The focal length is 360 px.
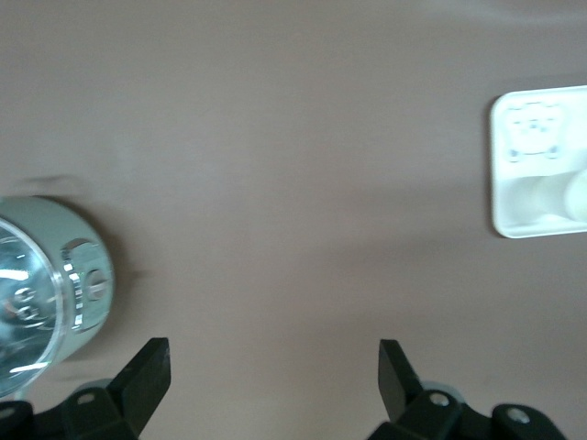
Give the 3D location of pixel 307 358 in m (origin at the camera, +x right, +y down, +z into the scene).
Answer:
(0.018, 0.220, 0.578)

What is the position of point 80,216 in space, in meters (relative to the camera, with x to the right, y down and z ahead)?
(-0.332, -0.011, 0.542)

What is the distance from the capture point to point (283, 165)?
21.30 inches

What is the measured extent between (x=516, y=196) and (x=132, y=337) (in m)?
0.648

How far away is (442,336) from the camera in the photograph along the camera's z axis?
580mm

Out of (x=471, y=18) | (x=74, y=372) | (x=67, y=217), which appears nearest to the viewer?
(x=67, y=217)

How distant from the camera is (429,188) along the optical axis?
1.807ft

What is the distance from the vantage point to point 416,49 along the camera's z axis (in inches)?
20.74

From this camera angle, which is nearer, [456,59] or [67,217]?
[67,217]

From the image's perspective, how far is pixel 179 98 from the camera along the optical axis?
0.526m

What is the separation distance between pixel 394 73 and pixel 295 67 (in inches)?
5.85

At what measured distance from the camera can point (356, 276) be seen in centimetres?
56.4

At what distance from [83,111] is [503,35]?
2.086 ft

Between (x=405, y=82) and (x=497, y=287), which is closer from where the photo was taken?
(x=405, y=82)

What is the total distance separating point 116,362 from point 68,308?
0.608 ft

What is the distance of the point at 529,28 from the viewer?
52.7 cm

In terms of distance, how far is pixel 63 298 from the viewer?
0.424 m

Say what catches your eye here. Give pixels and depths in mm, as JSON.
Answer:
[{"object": "tray", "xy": [500, 164], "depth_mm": 545}]
